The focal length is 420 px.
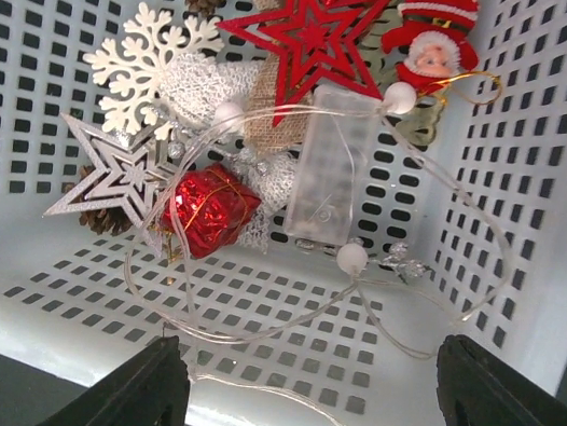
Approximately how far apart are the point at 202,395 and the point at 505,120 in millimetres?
158

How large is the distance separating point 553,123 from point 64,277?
215 millimetres

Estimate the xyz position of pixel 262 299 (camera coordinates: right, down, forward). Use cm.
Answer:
(-1.0, 4.3, 21.1)

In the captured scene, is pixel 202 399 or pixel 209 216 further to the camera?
pixel 209 216

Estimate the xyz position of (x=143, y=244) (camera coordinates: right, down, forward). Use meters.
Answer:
(-0.080, 0.018, 0.246)

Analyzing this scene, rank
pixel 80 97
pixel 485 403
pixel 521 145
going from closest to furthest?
pixel 485 403, pixel 521 145, pixel 80 97

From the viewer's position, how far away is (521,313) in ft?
0.420

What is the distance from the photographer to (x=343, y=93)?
200mm

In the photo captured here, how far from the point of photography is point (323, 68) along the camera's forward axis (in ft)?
0.691

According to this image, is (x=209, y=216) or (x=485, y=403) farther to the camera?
(x=209, y=216)

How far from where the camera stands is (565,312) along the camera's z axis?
4.66 inches

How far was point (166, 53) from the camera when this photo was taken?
0.237 metres

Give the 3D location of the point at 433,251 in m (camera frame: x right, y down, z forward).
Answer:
(0.076, 0.020, 0.210)

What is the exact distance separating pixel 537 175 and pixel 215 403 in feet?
0.444

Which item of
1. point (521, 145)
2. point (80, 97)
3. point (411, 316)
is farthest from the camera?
point (80, 97)

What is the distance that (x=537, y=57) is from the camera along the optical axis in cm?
15.0

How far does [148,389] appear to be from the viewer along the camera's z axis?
75mm

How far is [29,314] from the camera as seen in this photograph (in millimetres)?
178

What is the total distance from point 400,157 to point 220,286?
11.5 centimetres

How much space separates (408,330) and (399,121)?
0.344 feet

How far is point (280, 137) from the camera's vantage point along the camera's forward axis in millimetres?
221

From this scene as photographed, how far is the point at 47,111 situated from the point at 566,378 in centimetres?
30.8

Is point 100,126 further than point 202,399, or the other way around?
point 100,126
